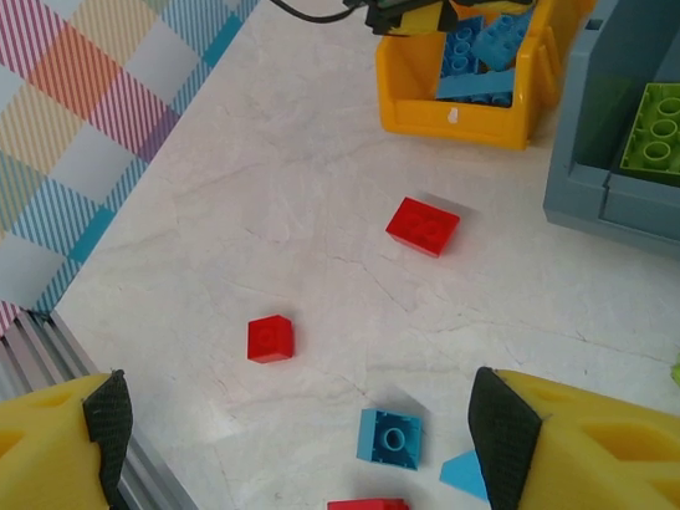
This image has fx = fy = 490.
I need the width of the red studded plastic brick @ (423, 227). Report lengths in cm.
4.6cm, roughly.

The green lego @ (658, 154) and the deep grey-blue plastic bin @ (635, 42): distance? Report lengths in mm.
Estimated: 70mm.

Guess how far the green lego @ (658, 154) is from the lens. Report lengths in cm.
Maybe 29.8cm.

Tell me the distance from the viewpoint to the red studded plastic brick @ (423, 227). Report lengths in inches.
That's 14.2in.

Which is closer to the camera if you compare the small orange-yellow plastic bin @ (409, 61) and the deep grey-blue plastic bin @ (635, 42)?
The deep grey-blue plastic bin is closest.

